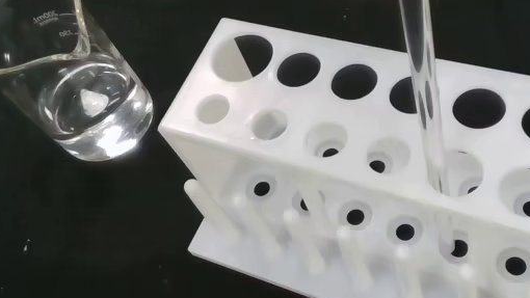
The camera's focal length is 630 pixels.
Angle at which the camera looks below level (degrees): 56 degrees
